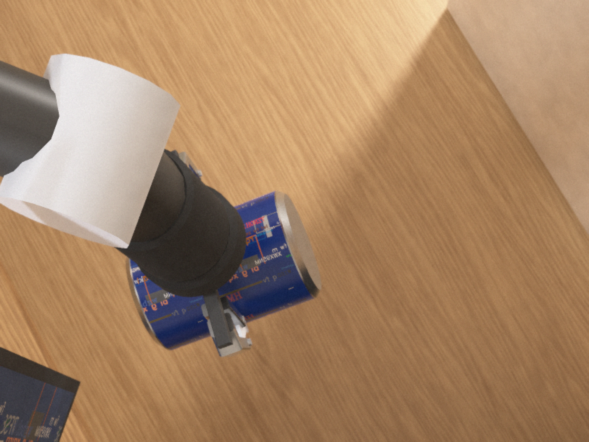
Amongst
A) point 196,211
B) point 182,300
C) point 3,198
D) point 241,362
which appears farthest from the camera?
point 241,362

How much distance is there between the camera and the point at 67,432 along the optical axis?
996 mm

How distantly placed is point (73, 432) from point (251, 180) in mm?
912

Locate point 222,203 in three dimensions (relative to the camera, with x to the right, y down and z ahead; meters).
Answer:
(-0.042, -0.010, 0.769)

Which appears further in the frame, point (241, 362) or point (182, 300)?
point (241, 362)

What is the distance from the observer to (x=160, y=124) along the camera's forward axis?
623mm

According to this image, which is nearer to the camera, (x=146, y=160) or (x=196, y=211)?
(x=146, y=160)

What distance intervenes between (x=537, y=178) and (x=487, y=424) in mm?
358

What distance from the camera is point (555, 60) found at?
1.60 m

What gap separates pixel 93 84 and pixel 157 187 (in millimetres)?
72

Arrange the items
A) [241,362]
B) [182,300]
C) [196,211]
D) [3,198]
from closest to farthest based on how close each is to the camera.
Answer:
[3,198] < [196,211] < [182,300] < [241,362]

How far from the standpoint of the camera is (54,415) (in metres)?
0.85

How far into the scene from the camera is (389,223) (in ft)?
6.10

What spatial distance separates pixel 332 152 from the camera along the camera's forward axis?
6.171 ft

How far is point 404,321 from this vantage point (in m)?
1.83

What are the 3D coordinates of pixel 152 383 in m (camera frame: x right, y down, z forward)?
(-0.197, 0.226, 1.819)

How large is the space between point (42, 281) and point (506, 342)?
660mm

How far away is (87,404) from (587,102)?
2.600 ft

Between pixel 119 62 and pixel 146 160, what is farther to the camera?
pixel 119 62

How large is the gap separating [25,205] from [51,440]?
29.4 centimetres

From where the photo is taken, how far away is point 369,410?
180.9cm

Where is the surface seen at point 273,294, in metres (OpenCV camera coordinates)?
(-0.013, 0.046, 0.818)

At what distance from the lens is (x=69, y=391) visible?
0.88 metres
